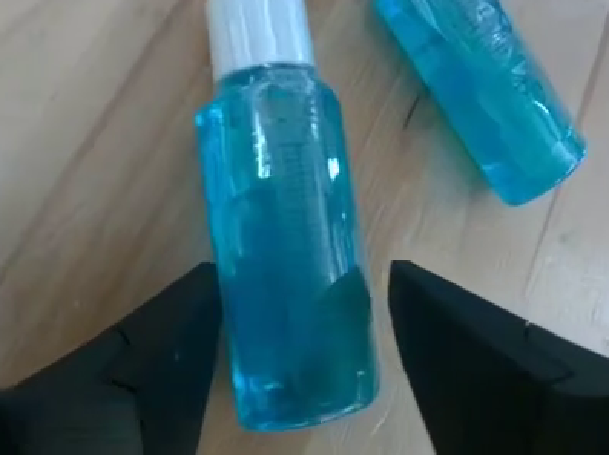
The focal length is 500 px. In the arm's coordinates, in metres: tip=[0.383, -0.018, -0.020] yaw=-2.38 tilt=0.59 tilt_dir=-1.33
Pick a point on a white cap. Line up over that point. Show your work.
White cap: at (253, 9)
Spot straight below the gripper: (308, 272)
Offset right in the image ≈ -0.017 m
Offset up in the image ≈ 0.052 m
Image right, in the arm's axes = (cos(yaw), sin(yaw)) = (cos(-2.38), sin(-2.38)) = (-0.724, -0.690)
Image up, in the arm's axes = (-sin(yaw), cos(yaw)) = (0.690, -0.724)
Move = offset right · image right + offset up · image up = -0.017 · (-0.724, -0.690) + 0.052 · (0.690, -0.724) = (0.048, -0.026) m
New position = tip + move = (0.383, -0.018) + (0.048, -0.026) = (0.431, -0.044) m
Distance to move = √(0.048² + (-0.026)²) = 0.055 m
Lined up before moving (within 0.02 m)? 0.055 ≥ 0.02, so no
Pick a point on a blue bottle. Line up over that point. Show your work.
Blue bottle: at (270, 135)
Spot straight below the gripper: (308, 272)
Offset right in the image ≈ -0.014 m
Offset up in the image ≈ 0.026 m
Image right, in the arm's axes = (cos(yaw), sin(yaw)) = (cos(-2.38), sin(-2.38)) = (-0.724, -0.690)
Image up, in the arm's axes = (-sin(yaw), cos(yaw)) = (0.690, -0.724)
Move = offset right · image right + offset up · image up = -0.014 · (-0.724, -0.690) + 0.026 · (0.690, -0.724) = (0.028, -0.009) m
New position = tip + move = (0.383, -0.018) + (0.028, -0.009) = (0.411, -0.027) m
Distance to move = √(0.028² + (-0.009)²) = 0.029 m
Lined up before moving (within 0.02 m)? 0.029 ≥ 0.02, so no
